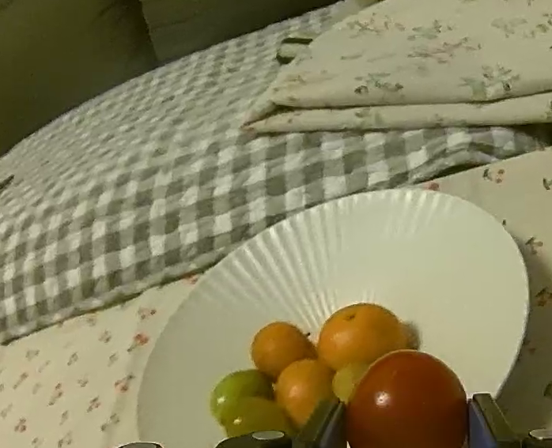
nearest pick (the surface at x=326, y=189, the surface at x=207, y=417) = the surface at x=207, y=417
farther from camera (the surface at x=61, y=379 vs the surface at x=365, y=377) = the surface at x=61, y=379
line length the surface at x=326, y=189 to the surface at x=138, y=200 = 17.7cm
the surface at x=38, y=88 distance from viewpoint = 101.4cm
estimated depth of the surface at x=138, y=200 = 49.7cm
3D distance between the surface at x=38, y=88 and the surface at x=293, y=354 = 91.1cm
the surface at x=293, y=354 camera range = 29.1cm
